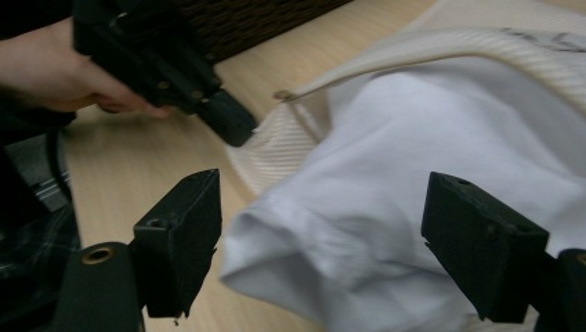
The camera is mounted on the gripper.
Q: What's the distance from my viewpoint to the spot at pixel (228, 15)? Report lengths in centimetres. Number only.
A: 32.9
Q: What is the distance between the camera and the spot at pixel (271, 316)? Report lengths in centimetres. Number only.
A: 18.3
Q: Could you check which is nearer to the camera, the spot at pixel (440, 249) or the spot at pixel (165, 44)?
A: spot at pixel (440, 249)
